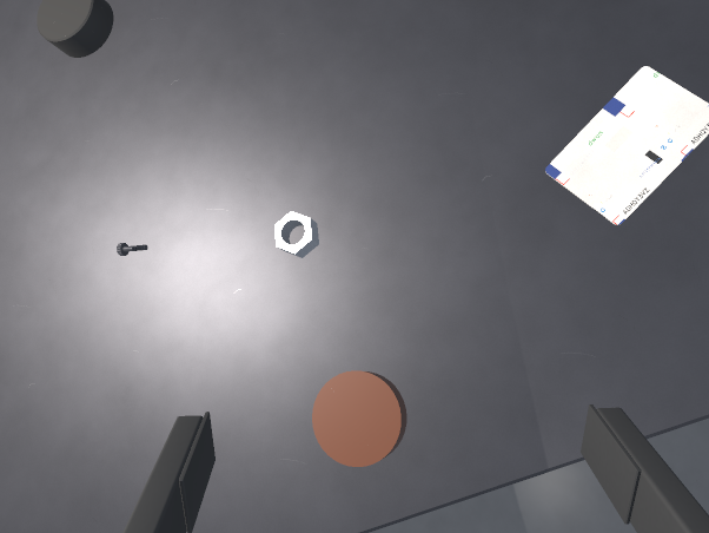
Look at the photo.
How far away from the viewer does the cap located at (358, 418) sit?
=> 0.306 metres.
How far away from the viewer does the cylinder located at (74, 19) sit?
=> 0.427 metres.
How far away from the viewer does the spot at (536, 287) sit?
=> 0.310 metres.
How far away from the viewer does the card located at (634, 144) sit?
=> 0.310 metres.
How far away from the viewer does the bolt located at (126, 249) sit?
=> 0.390 metres.
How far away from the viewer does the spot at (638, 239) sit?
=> 0.299 metres.
